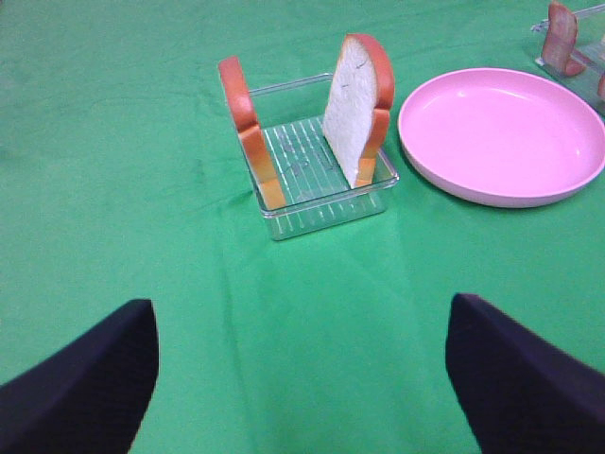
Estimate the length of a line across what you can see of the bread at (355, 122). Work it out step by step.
True size ≈ 13.8 cm
Edges: (344, 173), (375, 39)
Apparent size = sqrt((375 - 344)^2 + (173 - 39)^2) = 138 px
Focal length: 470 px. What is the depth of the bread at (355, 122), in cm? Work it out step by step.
Distance from the camera = focal length * true size / apparent size = 470 * 13.8 / 138 = 47.0 cm
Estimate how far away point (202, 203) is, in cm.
49.1
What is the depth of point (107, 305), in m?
0.42
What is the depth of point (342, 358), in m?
0.37
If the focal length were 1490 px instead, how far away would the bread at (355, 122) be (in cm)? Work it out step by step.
Distance from the camera = focal length * true size / apparent size = 1490 * 13.8 / 138 = 149.0 cm
